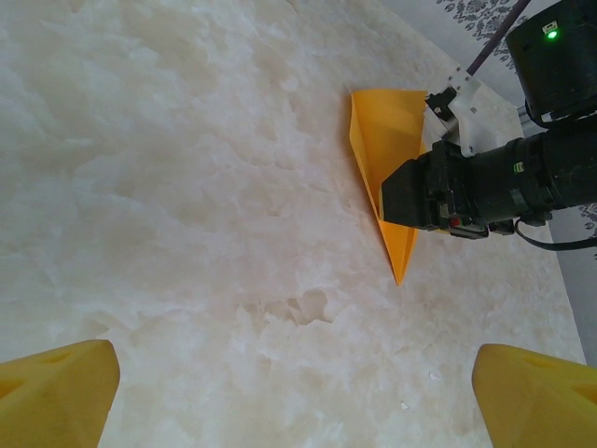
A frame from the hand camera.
Measured in 3D, the distance from point (150, 237) to the plane located at (385, 149) is 242 millimetres.
The additional distance from the camera to the plane located at (385, 149), beyond point (166, 296), is 143 millimetres.
The distance between the camera and point (183, 287) comes out to 228 millimetres.
Point (181, 359) appears at a camera distance of 215 millimetres.
The distance between the lens and point (150, 237) is 225 millimetres.
